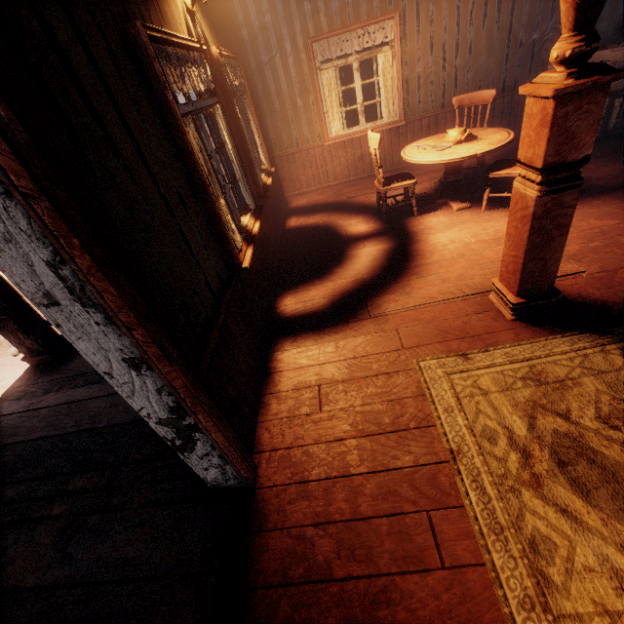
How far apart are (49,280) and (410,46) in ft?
22.4

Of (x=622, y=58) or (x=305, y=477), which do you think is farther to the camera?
(x=622, y=58)

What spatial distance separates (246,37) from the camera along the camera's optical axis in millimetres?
5328

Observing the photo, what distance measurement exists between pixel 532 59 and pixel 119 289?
7.87 meters

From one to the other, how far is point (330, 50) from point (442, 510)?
675cm

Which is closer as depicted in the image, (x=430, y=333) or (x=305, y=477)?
(x=305, y=477)

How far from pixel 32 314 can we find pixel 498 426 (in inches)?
184

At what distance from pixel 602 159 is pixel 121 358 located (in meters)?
6.64

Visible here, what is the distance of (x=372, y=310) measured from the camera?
3156 millimetres

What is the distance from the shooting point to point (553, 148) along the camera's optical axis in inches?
73.9

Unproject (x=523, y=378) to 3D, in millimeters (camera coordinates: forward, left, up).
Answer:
(2178, -1473, -466)

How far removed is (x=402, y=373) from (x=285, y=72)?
587 cm

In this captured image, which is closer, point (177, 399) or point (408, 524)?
point (177, 399)

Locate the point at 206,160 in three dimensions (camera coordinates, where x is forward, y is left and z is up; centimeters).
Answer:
(246, 83, 119)

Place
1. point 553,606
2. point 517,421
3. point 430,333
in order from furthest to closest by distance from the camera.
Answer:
1. point 430,333
2. point 517,421
3. point 553,606

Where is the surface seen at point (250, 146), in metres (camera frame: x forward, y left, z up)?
(4.23, 0.84, 2.24)

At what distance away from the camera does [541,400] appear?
2031 millimetres

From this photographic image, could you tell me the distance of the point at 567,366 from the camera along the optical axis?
85.3 inches

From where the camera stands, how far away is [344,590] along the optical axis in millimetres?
1546

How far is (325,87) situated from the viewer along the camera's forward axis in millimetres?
5734

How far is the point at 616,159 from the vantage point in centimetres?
457

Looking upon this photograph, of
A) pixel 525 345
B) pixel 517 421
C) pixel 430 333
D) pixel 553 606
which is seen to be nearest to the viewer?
pixel 553 606

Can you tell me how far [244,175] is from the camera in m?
3.58
